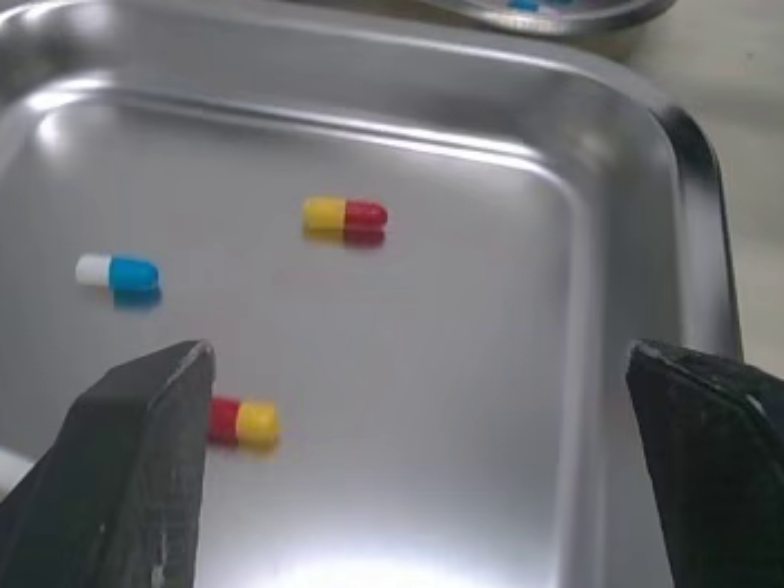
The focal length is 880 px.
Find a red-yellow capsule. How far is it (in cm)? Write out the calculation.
Pixel: (328, 212)
Endpoints: (304, 213), (386, 213)
Span in pixels = 386 - 304 = 82 px
Actual span ≈ 2.1 cm
Depth = focal length × actual span / span in pixels = 880 × 2.1 / 82 = 22.5 cm
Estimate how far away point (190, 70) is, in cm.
26.1
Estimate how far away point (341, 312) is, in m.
0.212
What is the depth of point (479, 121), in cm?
24.9
